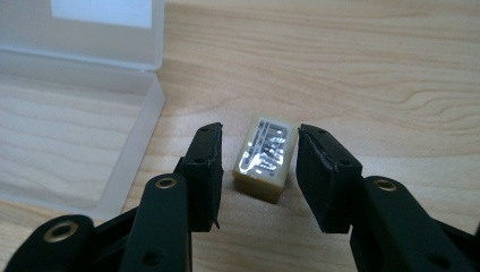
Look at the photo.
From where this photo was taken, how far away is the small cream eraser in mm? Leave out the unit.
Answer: 105
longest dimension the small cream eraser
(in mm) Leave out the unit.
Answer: 37
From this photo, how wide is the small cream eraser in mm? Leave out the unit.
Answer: 22
